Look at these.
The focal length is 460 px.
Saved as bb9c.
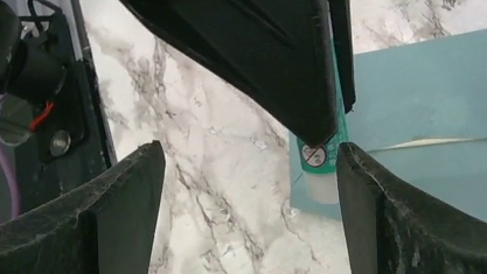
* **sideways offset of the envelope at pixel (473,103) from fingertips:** Right by 16 centimetres
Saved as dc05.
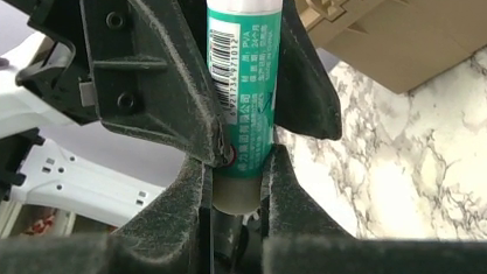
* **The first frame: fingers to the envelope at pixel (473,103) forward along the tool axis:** 14 centimetres
